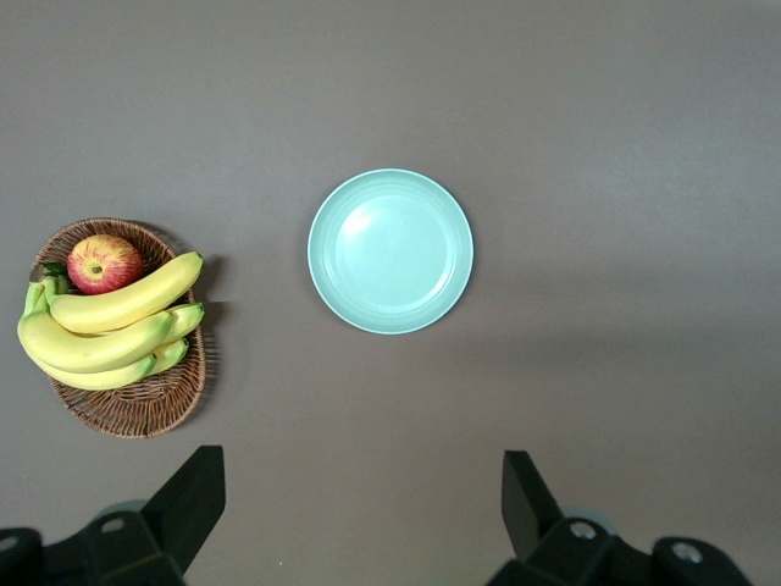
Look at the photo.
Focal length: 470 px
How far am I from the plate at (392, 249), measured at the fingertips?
436 millimeters

